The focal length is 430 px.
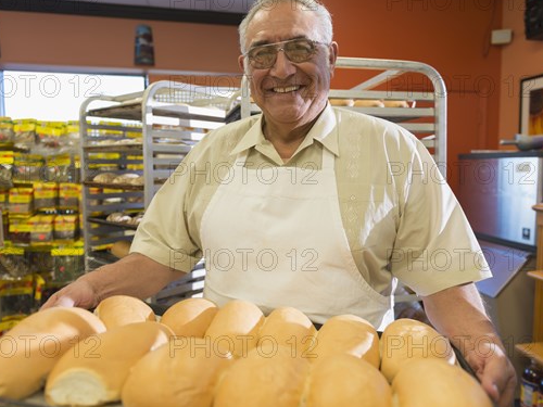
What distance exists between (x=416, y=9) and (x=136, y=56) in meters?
3.44

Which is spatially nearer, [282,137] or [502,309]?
[282,137]

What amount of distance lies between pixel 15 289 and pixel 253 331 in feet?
12.2

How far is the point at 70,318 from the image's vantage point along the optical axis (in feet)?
2.47

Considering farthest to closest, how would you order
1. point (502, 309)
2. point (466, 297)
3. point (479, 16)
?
1. point (479, 16)
2. point (502, 309)
3. point (466, 297)

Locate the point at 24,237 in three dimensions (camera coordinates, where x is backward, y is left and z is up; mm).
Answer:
(-3710, 2115, -288)

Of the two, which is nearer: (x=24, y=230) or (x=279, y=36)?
(x=279, y=36)

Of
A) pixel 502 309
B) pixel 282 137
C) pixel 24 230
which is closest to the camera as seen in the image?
pixel 282 137

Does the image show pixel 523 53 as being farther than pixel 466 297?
Yes

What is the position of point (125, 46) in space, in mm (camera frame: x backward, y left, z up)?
(-5662, 1914, 2065)

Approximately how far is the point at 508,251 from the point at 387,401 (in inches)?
117

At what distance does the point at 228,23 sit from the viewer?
593 centimetres

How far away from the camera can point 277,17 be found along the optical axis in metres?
1.31

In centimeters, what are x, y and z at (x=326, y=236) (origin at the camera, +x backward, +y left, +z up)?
(-128, -16, -10)

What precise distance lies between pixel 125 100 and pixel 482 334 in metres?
2.71

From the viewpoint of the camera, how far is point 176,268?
1526mm

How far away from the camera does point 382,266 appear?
135 centimetres

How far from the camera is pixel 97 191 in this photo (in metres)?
3.62

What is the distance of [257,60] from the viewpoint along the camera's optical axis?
1366mm

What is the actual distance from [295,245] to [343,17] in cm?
330

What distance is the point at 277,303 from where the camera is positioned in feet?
4.26

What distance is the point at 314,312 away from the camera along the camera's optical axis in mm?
1256

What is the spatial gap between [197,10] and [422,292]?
18.1ft
